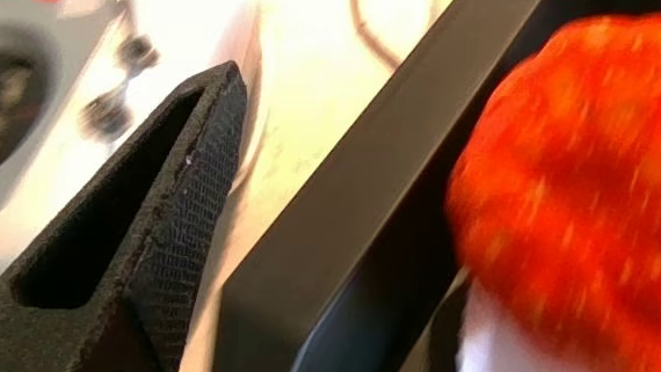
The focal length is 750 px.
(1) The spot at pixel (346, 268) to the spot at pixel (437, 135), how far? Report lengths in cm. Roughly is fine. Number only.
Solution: 4
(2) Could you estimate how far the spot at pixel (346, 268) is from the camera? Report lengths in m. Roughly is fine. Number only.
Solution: 0.18
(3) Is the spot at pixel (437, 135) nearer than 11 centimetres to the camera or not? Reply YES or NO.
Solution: NO
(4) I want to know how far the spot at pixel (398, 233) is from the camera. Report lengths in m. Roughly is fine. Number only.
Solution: 0.19
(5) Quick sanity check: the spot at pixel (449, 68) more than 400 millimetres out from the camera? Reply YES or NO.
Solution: NO
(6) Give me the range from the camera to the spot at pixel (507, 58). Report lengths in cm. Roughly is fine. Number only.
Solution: 21
